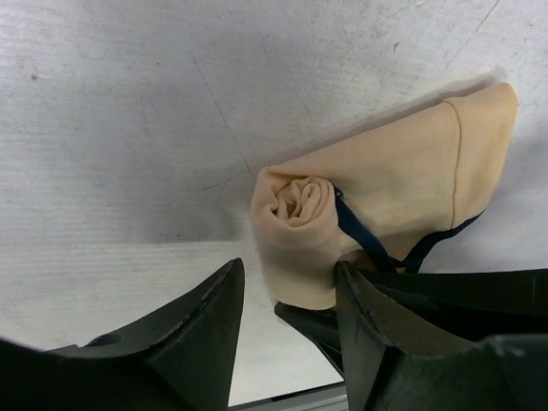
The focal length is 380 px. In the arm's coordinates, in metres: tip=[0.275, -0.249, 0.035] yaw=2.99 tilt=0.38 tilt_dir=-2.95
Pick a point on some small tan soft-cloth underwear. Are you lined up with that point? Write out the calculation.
Small tan soft-cloth underwear: at (416, 175)
Where the gripper would land: (290, 266)
Offset right in the picture ≈ 0.061 m
Offset up in the picture ≈ 0.020 m
Picture right, in the arm's axes = (cos(yaw), sin(yaw)) = (cos(2.99), sin(2.99)) = (-0.989, 0.151)
Picture up, in the arm's axes = (-sin(yaw), cos(yaw)) = (-0.151, -0.989)
Move = offset right · picture right + offset up · picture up = 0.061 · (-0.989, 0.151) + 0.020 · (-0.151, -0.989) = (-0.063, -0.011) m
Target = tip + move = (0.275, -0.249) + (-0.063, -0.011) = (0.212, -0.260) m
Length of the move = √((-0.063)² + (-0.011)²) = 0.064 m
Lined up (within 0.02 m)? 0.064 ≥ 0.02, so no
